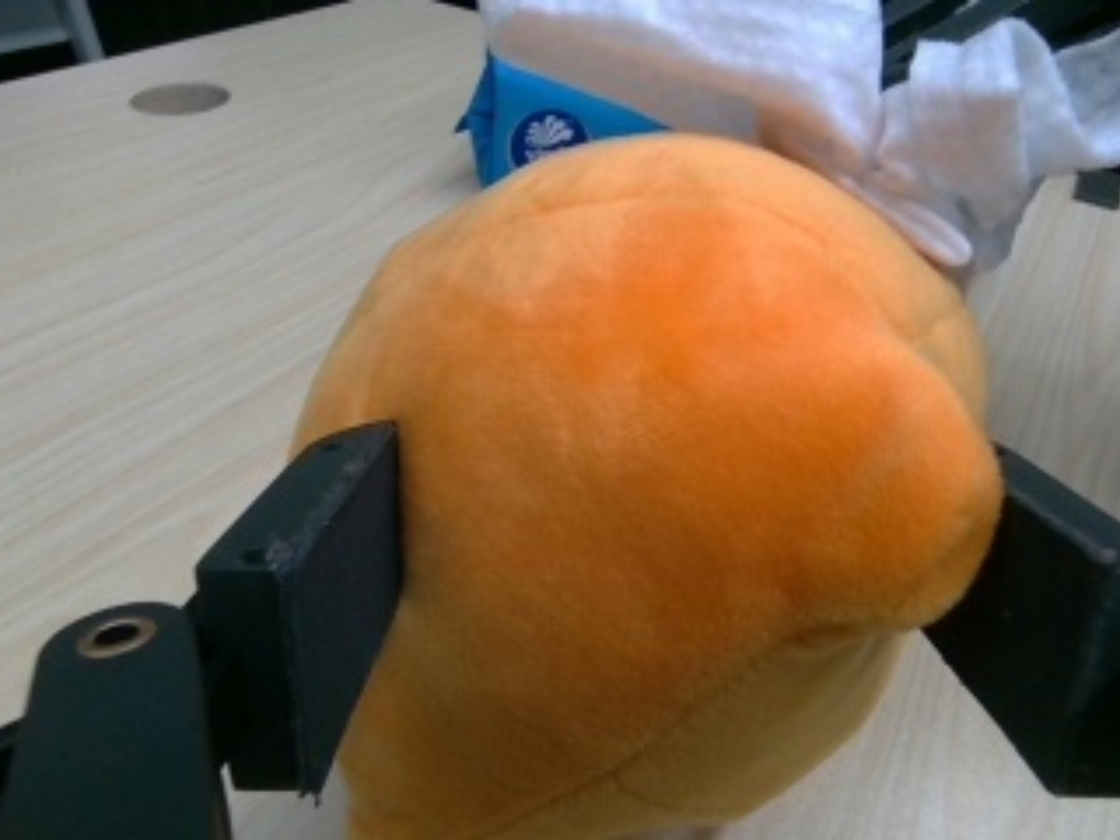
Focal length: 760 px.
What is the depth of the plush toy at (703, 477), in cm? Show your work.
Real size ≈ 6.0 cm
Endpoints: (409, 523), (986, 433)
Size in the image = √((986 − 409)² + (523 − 433)²) = 584 px
Depth = focal length × real size ÷ size in the image = 760 × 6.0 ÷ 584 = 7.8 cm
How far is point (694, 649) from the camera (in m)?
0.073
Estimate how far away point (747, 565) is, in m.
0.070
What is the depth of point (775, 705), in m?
0.081
